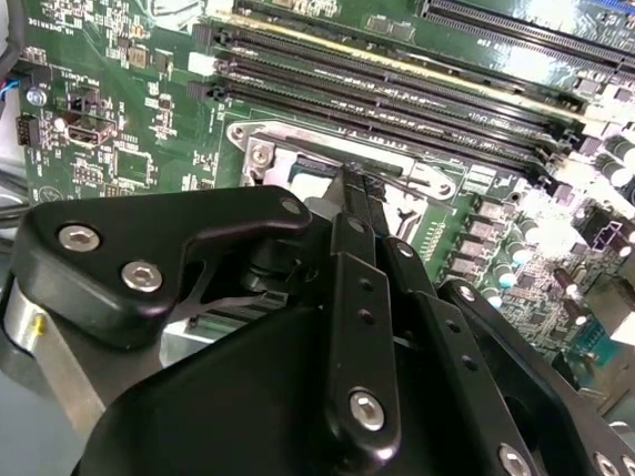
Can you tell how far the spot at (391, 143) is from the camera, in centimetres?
Approximately 18.4 centimetres.
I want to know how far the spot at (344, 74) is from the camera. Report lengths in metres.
Approximately 0.170 metres.
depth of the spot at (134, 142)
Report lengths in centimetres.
Approximately 19.5 centimetres.
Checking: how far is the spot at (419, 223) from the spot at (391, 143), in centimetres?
Approximately 4.1 centimetres.
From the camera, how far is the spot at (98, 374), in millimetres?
Approximately 66 millimetres.
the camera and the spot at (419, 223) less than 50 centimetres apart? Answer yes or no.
Yes.
